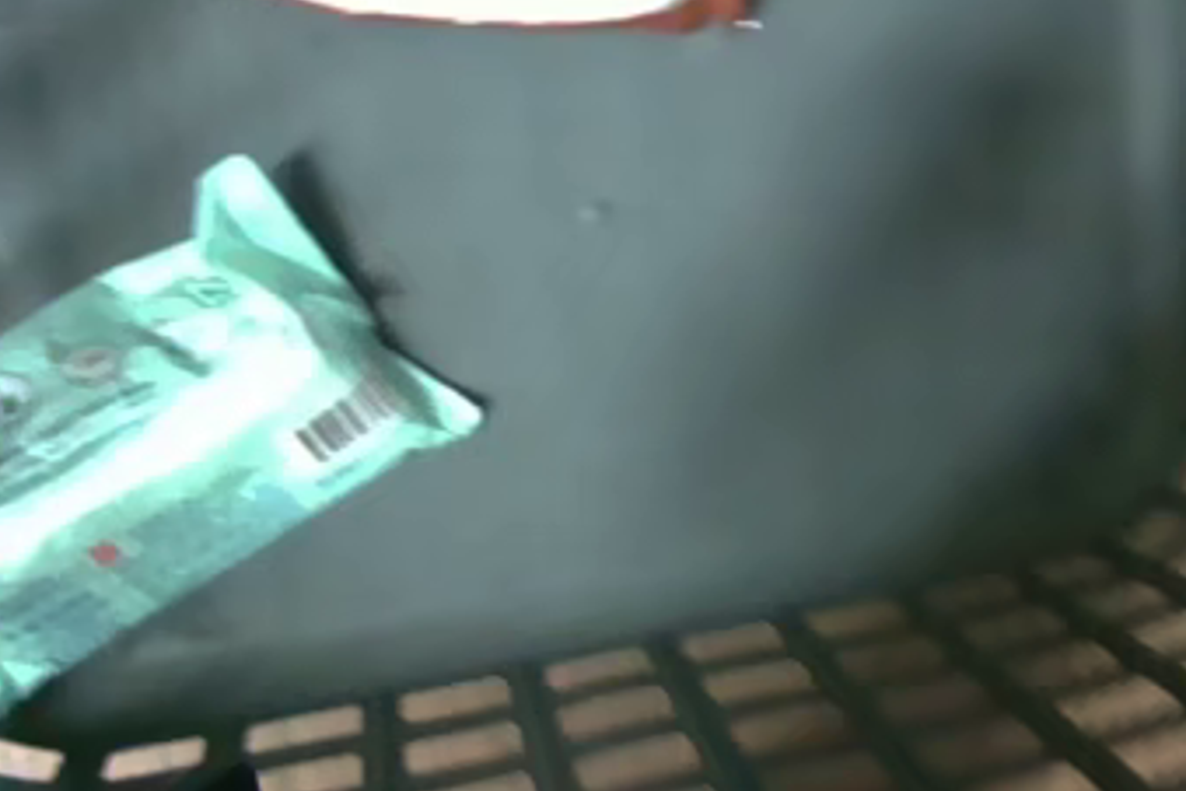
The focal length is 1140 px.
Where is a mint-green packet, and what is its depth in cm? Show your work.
Location: (190, 404)
Edge pixels: (49, 308), (224, 569)
Size in the image = sqrt((224 - 49)^2 + (569 - 308)^2) = 314 px
Real size ≈ 7.0 cm
Depth = focal length * real size / size in the image = 1140 * 7.0 / 314 = 25.4 cm
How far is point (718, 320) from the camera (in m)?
0.31
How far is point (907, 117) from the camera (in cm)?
32.0
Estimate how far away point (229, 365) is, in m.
0.25
